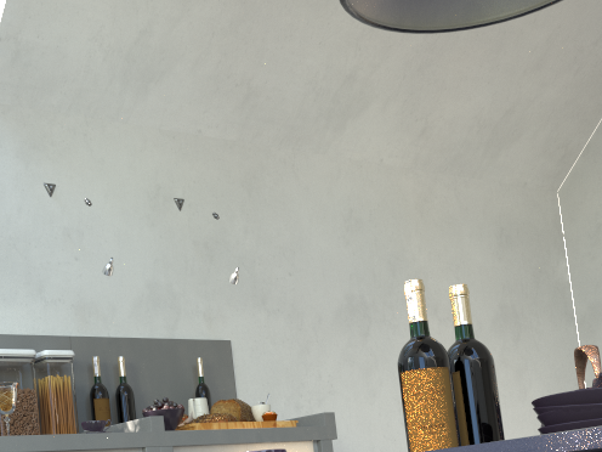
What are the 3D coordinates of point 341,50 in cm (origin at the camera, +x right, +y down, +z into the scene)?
(17, -73, 482)

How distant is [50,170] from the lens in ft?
13.3

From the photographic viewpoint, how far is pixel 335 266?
4943 mm

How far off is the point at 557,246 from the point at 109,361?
3.01 m

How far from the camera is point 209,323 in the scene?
437 cm

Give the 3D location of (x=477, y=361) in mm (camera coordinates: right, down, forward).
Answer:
(313, 244, 1955)

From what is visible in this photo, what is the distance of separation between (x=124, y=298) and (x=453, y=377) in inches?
93.1

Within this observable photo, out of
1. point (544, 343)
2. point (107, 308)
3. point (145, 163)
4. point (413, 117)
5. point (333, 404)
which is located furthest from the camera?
point (544, 343)

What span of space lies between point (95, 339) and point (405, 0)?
2433 mm

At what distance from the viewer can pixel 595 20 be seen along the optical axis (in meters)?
5.62

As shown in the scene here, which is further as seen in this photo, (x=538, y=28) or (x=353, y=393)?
(x=538, y=28)

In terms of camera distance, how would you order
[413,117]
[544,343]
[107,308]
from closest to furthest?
1. [107,308]
2. [413,117]
3. [544,343]

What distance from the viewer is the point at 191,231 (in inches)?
175

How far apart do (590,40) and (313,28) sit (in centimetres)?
169

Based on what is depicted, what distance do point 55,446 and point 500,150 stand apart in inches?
131

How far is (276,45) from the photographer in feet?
15.1

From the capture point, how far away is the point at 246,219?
467 cm

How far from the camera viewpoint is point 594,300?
19.6 ft

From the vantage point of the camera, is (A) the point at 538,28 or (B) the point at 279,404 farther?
(A) the point at 538,28

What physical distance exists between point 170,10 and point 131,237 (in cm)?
87

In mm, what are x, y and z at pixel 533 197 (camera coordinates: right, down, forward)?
(1238, -131, 6077)

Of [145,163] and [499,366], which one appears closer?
[145,163]

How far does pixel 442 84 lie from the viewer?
527 cm
